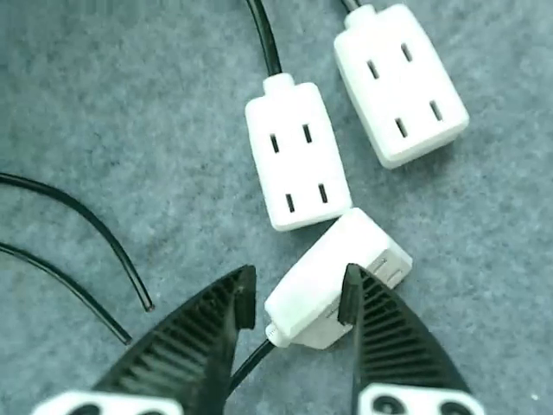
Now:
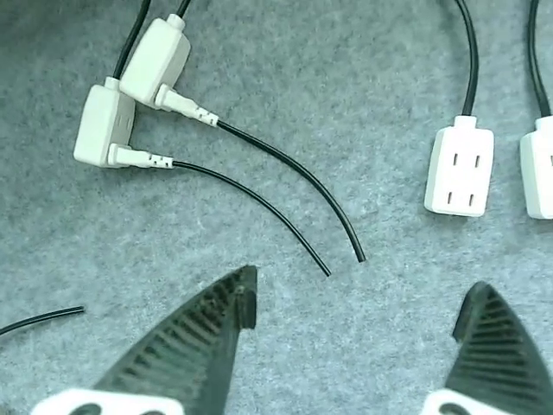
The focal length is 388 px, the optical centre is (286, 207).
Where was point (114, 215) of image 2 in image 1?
out of view
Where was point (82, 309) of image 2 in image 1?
out of view
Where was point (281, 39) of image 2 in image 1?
out of view
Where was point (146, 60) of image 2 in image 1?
out of view
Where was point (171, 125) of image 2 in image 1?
out of view
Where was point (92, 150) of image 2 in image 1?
out of view
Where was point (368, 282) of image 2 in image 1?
hidden
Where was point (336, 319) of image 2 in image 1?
hidden
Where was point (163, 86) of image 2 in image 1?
out of view
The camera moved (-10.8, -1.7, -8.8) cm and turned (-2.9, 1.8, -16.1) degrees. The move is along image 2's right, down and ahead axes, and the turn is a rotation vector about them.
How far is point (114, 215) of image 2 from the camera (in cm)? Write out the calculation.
Same point in image 1: out of view, so can't triangulate
Depth by eye ≈ 27.8 cm
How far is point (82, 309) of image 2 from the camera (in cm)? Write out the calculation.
Same point in image 1: out of view, so can't triangulate
Depth by eye ≈ 28.7 cm
